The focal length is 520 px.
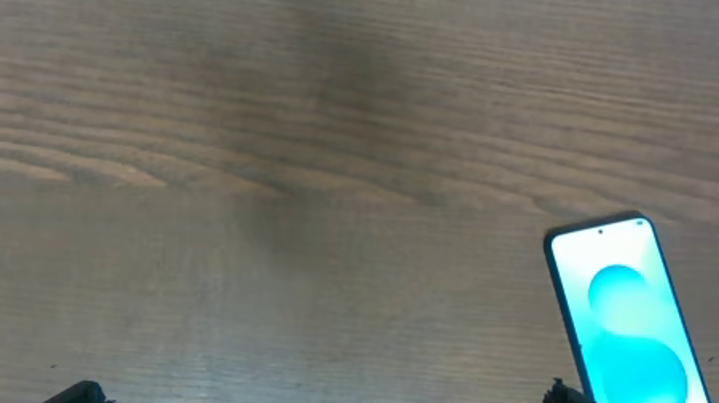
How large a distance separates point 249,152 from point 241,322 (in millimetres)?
109

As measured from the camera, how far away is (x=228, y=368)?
0.300m

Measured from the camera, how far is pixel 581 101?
378mm

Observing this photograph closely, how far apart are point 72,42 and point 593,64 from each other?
1.189 ft

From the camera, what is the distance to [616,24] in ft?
1.307

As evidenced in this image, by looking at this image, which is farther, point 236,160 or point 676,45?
point 676,45

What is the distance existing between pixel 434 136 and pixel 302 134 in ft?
0.292

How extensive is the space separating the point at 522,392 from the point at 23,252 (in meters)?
0.318

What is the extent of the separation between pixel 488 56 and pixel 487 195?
102mm

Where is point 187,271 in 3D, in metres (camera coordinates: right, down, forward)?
(-0.106, 0.043, 0.311)

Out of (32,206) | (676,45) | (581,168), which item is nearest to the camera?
(32,206)

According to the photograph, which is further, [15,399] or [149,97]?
[149,97]

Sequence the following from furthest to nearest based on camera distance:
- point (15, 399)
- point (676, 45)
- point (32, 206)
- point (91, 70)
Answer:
point (676, 45), point (91, 70), point (32, 206), point (15, 399)

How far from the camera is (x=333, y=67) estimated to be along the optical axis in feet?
1.176

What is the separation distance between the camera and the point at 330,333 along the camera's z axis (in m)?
0.314

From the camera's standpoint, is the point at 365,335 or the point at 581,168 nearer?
the point at 365,335

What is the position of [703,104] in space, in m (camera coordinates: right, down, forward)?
(0.248, -0.070, 0.391)

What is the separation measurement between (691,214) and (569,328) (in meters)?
0.124

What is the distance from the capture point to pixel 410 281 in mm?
329

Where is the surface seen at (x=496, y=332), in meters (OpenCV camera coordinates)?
(0.086, 0.083, 0.328)

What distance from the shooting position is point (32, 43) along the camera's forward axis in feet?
1.096

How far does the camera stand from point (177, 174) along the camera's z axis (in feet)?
1.068

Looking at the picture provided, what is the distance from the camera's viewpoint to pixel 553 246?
1.115ft
